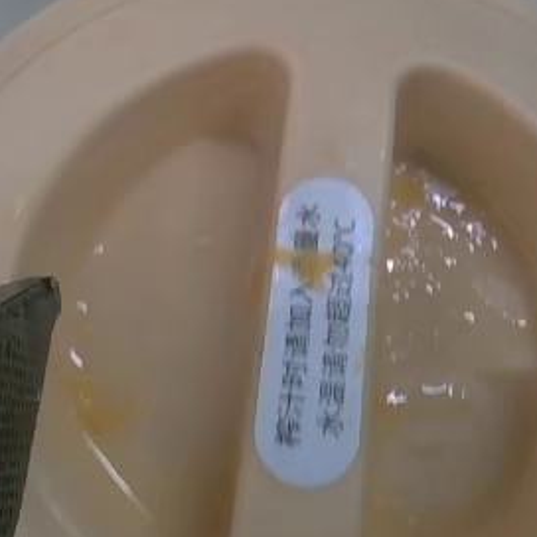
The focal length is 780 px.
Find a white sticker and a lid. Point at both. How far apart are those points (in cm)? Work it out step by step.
White sticker: at (318, 301), depth ≈ 9.3 cm
Lid: at (322, 176), depth ≈ 10.0 cm
Gap in the image plane ≈ 1.6 cm
Depth gap = 10.0 - 9.3 = 0.7 cm
Total distance = √(gap in the image plane² + depth gap²) = √(1.6² + 0.7²) = 1.7 cm
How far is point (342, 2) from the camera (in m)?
0.113
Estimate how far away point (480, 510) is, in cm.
9.8
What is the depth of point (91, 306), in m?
0.109
